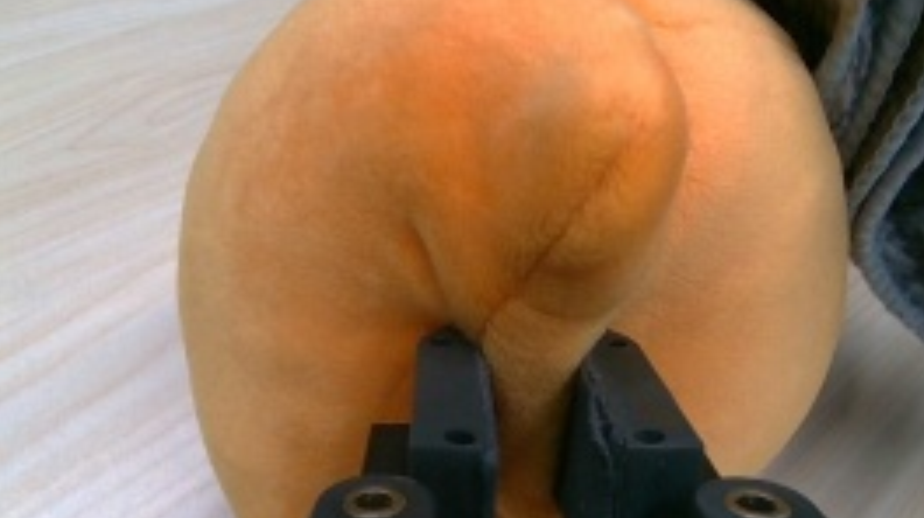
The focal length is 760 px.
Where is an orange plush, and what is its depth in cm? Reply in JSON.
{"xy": [516, 159], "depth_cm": 8.5}
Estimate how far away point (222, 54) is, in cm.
28.2
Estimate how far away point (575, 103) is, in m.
0.081
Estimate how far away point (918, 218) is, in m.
0.154
